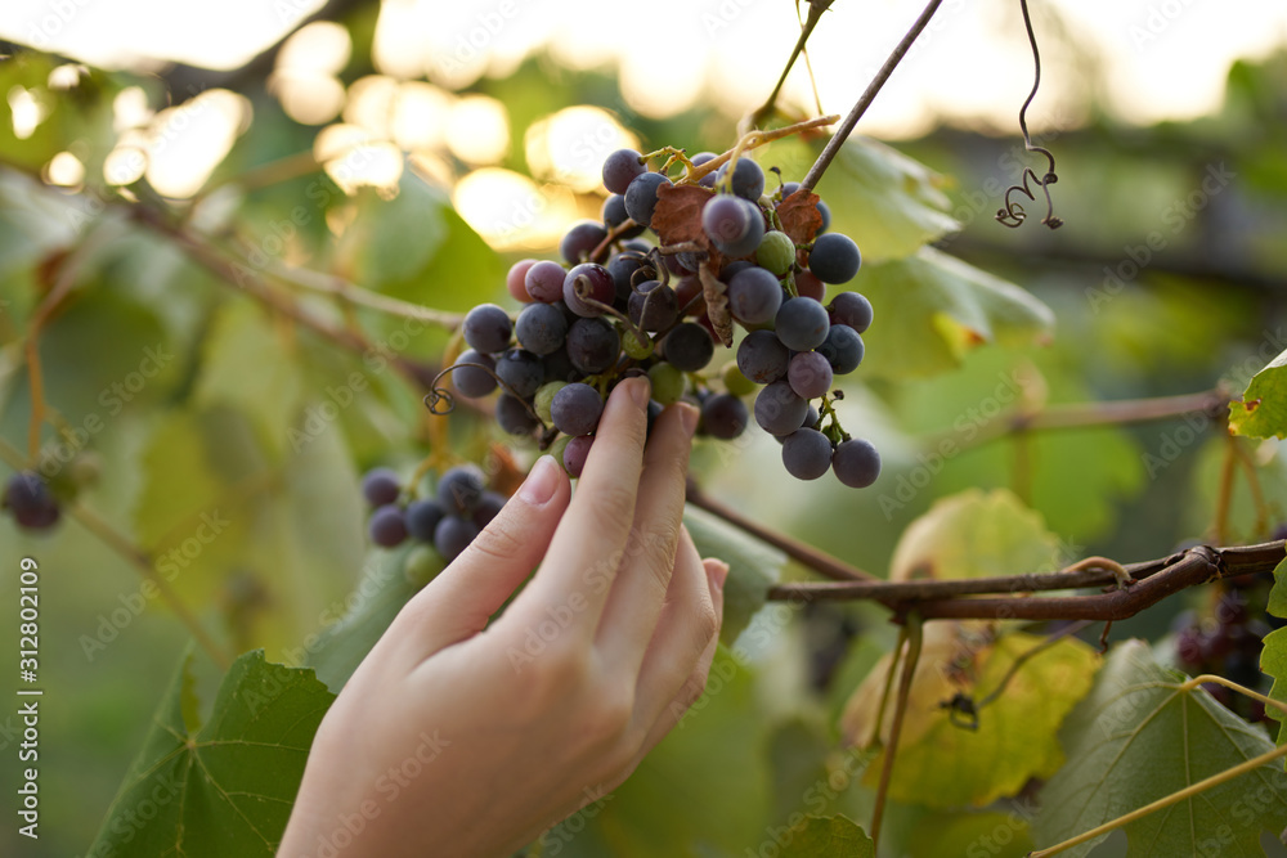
Please report the distance between the lens and the bunch of grapes seen at column 682, row 315. Around 33.5 cm.
